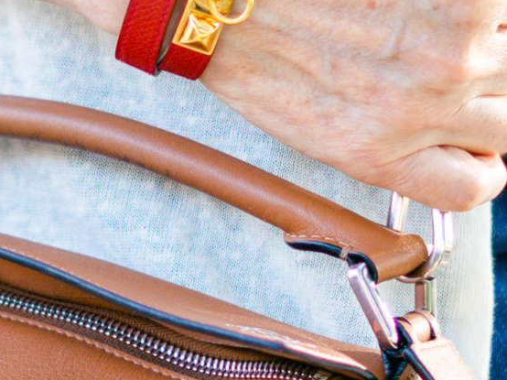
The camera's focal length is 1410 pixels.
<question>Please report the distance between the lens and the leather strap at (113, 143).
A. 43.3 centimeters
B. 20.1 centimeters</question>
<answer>A. 43.3 centimeters</answer>
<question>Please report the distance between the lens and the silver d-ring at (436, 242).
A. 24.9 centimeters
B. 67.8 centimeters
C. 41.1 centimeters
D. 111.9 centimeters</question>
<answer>C. 41.1 centimeters</answer>
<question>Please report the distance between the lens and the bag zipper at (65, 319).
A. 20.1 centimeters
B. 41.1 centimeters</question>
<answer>B. 41.1 centimeters</answer>
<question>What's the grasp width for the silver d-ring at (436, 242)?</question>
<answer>2.3 centimeters</answer>
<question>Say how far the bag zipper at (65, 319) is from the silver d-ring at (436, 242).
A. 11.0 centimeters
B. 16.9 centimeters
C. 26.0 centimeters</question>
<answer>A. 11.0 centimeters</answer>
